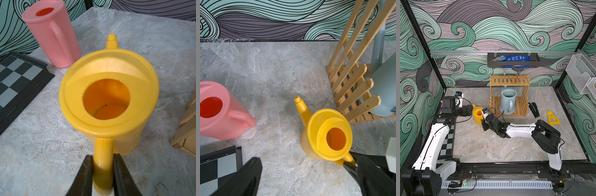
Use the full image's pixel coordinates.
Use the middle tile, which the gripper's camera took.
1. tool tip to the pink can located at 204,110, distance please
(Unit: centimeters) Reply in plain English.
The pink can located at 204,110 is 23.5 cm away.
